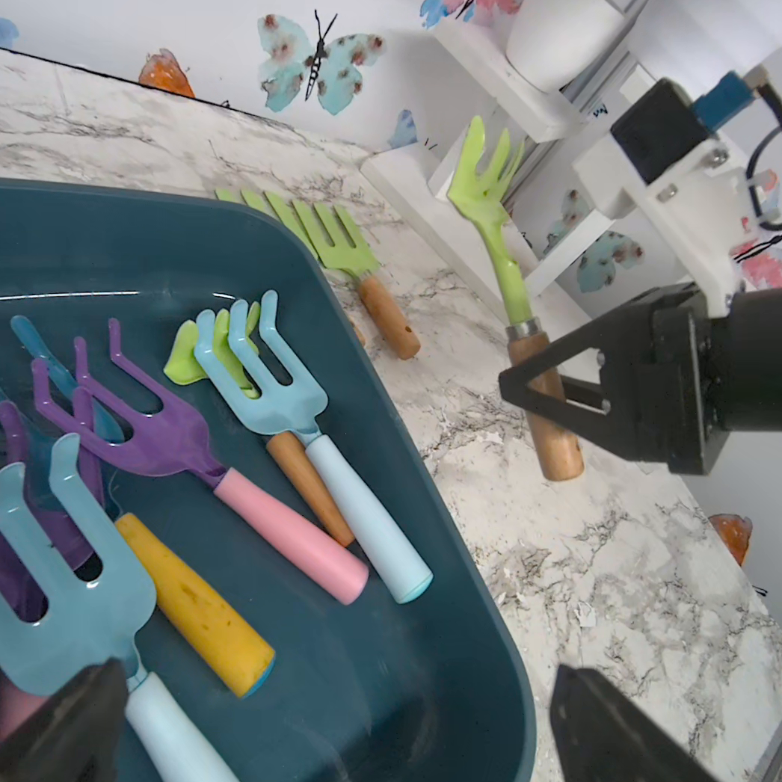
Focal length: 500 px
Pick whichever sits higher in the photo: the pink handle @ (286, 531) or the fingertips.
In the photo, the pink handle @ (286, 531) appears higher than the fingertips.
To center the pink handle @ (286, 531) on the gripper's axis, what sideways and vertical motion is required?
The gripper should go 2.8 centimetres to the left and 10.5 centimetres down.
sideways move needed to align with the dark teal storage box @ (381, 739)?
2.5 centimetres to the right, more or less.
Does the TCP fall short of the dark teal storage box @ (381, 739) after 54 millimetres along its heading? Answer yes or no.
Yes
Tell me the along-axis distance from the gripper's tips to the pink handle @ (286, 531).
Roughly 16.5 centimetres.
